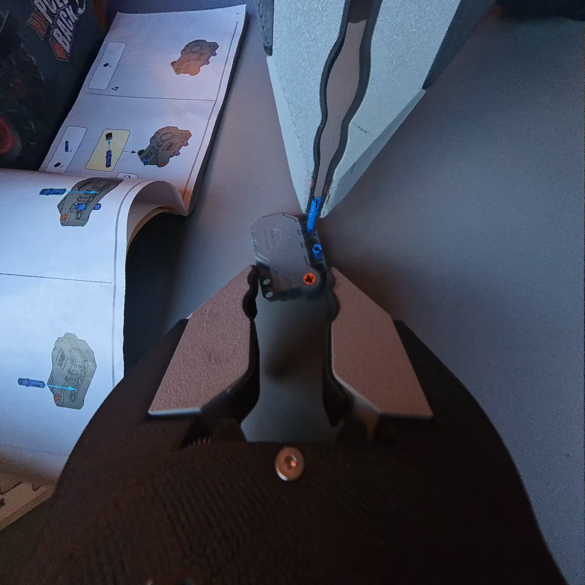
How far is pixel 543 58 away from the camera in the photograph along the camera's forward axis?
18.2cm

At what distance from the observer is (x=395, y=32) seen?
0.084m

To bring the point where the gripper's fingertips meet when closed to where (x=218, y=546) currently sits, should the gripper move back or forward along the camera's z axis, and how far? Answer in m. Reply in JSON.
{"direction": "back", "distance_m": 0.112}

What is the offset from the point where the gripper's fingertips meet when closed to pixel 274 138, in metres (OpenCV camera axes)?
(-0.013, -0.100, 0.031)

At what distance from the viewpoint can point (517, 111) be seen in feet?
0.567

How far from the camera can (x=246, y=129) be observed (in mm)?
187

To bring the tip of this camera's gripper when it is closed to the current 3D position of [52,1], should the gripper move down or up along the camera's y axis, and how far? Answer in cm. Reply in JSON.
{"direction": "up", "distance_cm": 19.7}

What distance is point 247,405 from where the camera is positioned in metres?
0.074

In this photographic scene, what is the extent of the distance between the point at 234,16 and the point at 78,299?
10.41 inches

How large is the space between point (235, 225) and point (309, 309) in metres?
0.078

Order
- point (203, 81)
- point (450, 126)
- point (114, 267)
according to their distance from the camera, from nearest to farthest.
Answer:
point (114, 267)
point (450, 126)
point (203, 81)

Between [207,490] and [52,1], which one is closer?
[207,490]

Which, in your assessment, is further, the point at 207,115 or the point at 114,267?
the point at 207,115

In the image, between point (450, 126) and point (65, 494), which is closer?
point (65, 494)

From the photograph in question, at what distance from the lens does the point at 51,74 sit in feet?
0.610

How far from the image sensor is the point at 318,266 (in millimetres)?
143

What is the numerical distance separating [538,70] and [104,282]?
1.055ft

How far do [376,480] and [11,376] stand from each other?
0.190 m

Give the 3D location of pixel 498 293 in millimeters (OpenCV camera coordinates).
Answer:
(121, 1, 144)

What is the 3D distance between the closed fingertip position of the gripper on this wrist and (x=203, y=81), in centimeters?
17.9

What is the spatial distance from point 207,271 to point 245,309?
0.075 m

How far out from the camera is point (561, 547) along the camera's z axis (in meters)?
0.114

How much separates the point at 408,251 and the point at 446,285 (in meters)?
0.030

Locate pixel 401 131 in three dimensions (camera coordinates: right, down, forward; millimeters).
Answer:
(78, -116, 176)

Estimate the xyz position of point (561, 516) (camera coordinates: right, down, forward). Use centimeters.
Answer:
(12.8, 10.6, 11.7)

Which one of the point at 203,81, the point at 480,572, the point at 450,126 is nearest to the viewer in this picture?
the point at 480,572

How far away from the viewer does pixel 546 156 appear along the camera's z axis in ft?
0.534
